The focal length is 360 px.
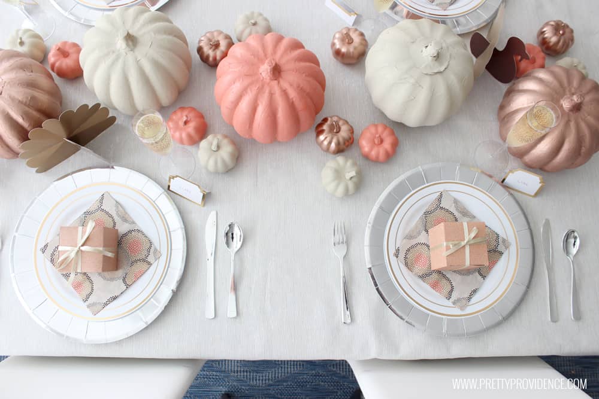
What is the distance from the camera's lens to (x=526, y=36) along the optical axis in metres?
1.09

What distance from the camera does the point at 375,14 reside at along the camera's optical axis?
1105 mm

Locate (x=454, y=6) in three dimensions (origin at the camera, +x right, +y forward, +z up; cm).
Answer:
(46, 106, 56)

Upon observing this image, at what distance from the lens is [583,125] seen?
85 cm

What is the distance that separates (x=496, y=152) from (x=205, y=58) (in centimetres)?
85

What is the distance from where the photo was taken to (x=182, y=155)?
0.99 metres

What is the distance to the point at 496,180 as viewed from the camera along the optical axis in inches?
37.9

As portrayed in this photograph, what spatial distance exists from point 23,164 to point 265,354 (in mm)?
826

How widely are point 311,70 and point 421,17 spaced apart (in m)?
0.42

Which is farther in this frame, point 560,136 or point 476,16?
point 476,16

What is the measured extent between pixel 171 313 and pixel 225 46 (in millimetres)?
726

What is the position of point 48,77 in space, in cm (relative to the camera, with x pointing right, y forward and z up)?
(-66, 95, 32)

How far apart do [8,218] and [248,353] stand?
0.72 m

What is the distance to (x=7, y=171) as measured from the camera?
986 mm

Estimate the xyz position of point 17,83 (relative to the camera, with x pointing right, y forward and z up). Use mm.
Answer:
(-668, 859, 275)

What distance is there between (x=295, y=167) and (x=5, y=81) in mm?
722

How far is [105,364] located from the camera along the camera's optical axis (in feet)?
3.10

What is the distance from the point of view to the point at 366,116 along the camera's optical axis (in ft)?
3.40

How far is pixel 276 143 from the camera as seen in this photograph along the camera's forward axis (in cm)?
102

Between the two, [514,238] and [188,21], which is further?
[188,21]
